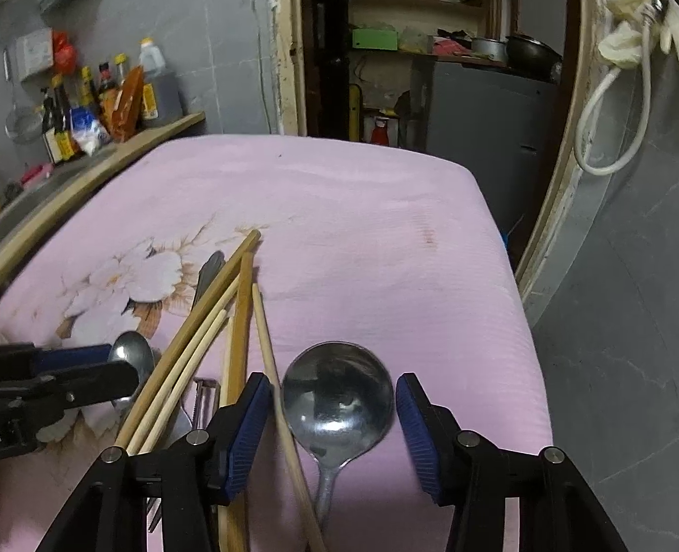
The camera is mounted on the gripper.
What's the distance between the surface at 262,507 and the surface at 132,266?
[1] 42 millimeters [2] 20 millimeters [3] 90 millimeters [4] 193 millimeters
[4] 193 millimeters
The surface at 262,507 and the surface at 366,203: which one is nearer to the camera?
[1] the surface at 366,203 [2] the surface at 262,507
[2] the surface at 262,507
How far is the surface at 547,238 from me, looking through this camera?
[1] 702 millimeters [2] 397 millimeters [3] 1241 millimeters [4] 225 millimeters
[1] 702 millimeters
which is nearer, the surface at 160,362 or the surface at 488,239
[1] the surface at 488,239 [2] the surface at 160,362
[2] the surface at 160,362
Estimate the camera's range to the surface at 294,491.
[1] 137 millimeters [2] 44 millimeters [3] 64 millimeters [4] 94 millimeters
[4] 94 millimeters
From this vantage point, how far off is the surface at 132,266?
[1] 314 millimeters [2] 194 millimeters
[2] 194 millimeters
